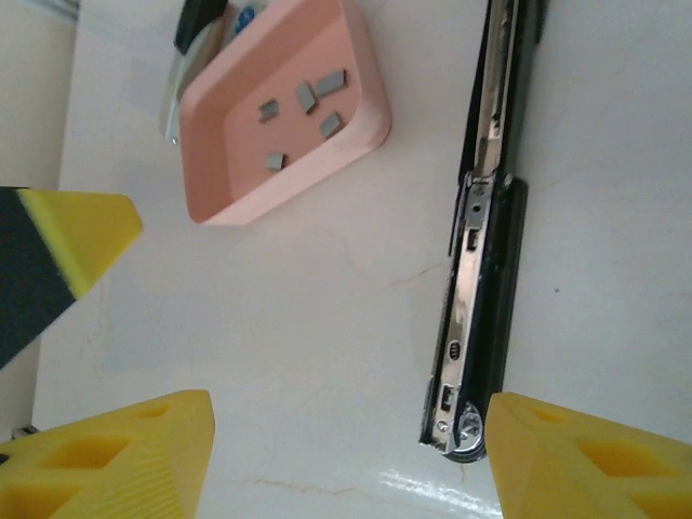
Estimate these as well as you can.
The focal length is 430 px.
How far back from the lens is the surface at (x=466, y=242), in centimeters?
Approximately 21.3 cm

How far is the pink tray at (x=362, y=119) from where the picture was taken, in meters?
Approximately 0.251 m

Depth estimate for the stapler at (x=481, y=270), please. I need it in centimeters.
Approximately 20.7 cm

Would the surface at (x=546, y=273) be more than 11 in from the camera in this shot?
No

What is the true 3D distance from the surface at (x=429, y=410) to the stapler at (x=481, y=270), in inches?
Approximately 3.0 in

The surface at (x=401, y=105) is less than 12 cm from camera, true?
No

